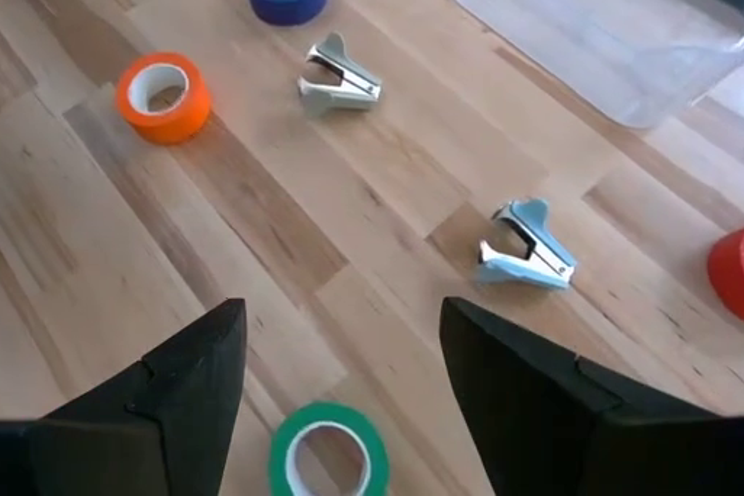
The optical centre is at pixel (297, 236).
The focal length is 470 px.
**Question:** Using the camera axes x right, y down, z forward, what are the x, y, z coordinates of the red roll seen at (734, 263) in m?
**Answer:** 0.232, 0.014, 0.251

